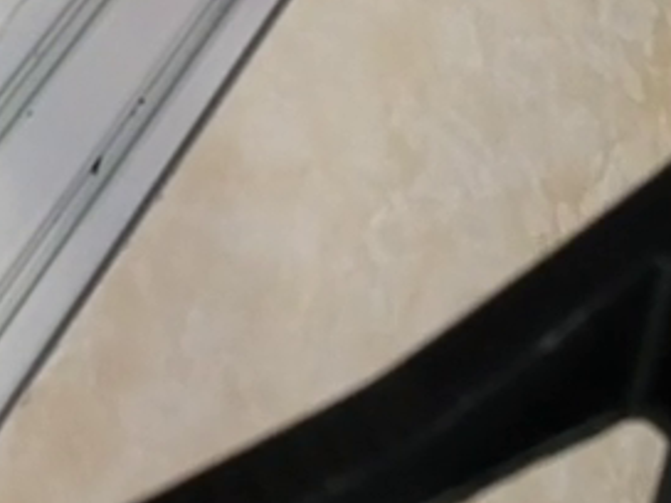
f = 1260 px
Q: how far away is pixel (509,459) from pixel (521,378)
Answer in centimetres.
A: 0.8cm
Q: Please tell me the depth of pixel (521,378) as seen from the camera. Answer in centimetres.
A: 10.4cm
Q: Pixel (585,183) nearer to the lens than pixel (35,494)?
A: no
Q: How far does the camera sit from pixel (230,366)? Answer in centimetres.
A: 33.9cm
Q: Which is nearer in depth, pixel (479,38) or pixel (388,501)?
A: pixel (388,501)
